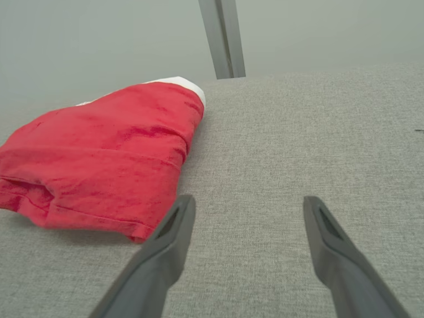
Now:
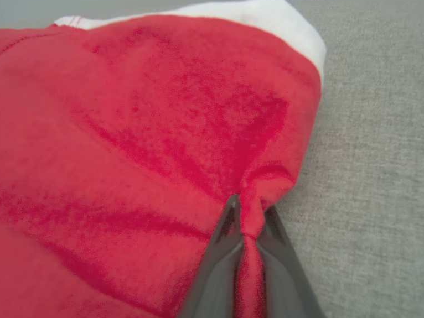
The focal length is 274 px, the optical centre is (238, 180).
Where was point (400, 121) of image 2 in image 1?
[245, 120]
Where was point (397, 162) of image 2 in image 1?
[241, 132]
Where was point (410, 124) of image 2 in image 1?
[248, 120]
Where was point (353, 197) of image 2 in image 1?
[224, 143]
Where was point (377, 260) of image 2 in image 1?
[230, 156]
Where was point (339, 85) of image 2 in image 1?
[224, 112]
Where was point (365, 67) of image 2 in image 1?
[236, 105]
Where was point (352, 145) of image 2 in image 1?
[226, 130]
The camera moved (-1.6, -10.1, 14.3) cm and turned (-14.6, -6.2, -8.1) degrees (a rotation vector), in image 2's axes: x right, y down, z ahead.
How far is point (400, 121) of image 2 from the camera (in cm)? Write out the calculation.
In image 1: (245, 120)
Lens distortion: small
With the camera's turn undone = (245, 120) rotated by (14.6, 6.2, 8.1) degrees = (292, 44)
Disparity in x = 292 - 400 = -108 px
Pixels from centre = 292 - 238 = 54 px
Depth = (focal length * move right - pixels from centre * move ahead) / disparity = (274 * (-1.6) - 54 * 14.3) / (-108) = (-438.4 - 772.2) / (-108) = -1210.6 / (-108) = 11.2 cm
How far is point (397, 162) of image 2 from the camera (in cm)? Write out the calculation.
In image 1: (241, 132)
Lens distortion: small
With the camera's turn undone = (241, 132) rotated by (14.6, 6.2, 8.1) degrees = (285, 58)
Disparity in x = 285 - 397 = -112 px
Pixels from centre = 285 - 238 = 47 px
Depth = (focal length * move right - pixels from centre * move ahead) / disparity = (274 * (-1.6) - 47 * 14.3) / (-112) = (-438.4 - 672.1) / (-112) = -1110.5 / (-112) = 9.9 cm
